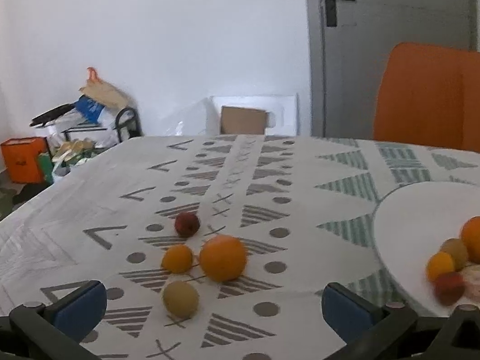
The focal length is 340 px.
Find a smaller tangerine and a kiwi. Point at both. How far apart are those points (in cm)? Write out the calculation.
Smaller tangerine: pixel (177, 258), depth ≈ 27.9 cm
Kiwi: pixel (180, 299), depth ≈ 23.5 cm
Difference in the image plane ≈ 2.3 cm
Depth difference = 27.9 − 23.5 = 4.4 cm
Total distance = √(difference in the image plane² + depth difference²) = √(2.3² + 4.4²) = 5.0 cm
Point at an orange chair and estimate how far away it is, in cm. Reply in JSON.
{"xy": [456, 103], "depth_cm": 61.2}
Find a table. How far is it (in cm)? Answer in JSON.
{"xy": [57, 221], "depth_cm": 37.5}
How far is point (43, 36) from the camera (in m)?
1.881
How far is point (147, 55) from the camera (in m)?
1.766
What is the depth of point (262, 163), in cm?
45.1
